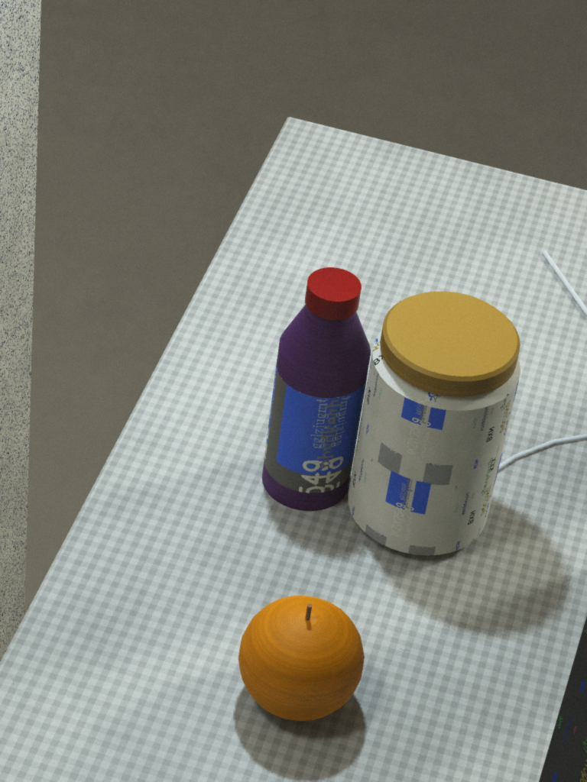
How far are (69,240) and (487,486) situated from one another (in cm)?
167.8

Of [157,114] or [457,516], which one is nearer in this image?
[457,516]

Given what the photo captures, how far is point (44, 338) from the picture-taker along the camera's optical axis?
2.64m

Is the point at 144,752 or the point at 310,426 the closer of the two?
the point at 144,752

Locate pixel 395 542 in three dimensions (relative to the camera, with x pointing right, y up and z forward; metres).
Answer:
(0.058, -0.087, 1.200)

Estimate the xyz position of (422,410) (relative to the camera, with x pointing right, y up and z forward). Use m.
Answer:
(0.070, -0.011, 1.132)

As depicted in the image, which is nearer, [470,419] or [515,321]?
[470,419]

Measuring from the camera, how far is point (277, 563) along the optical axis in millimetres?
1193

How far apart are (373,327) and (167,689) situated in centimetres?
33.9

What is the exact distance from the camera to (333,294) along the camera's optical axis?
1.14m

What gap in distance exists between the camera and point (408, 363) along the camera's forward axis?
1.12 metres

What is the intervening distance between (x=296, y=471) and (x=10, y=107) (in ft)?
1.53

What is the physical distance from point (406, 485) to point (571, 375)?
0.722 feet

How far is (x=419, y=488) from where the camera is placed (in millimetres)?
1168

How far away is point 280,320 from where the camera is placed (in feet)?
4.45

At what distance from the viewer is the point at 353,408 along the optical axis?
1186mm

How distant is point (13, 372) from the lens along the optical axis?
1731mm
